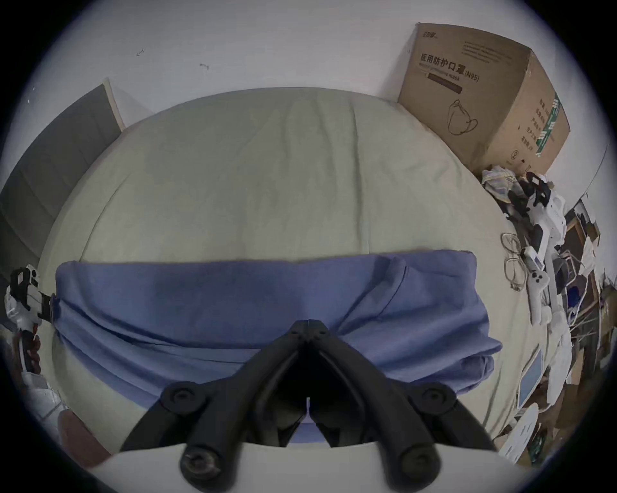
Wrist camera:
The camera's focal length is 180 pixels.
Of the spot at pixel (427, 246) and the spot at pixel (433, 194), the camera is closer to the spot at pixel (427, 246).
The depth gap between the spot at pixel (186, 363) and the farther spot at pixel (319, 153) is 16.7 centimetres.
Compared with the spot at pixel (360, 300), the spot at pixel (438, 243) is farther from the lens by 4.7 centimetres.
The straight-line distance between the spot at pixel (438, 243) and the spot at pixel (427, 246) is 2.4 centimetres.
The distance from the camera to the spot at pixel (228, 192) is 23.0 centimetres.
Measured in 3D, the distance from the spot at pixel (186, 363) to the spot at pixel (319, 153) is 34.7 centimetres.
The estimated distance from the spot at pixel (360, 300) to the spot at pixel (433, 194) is 24.7 centimetres.
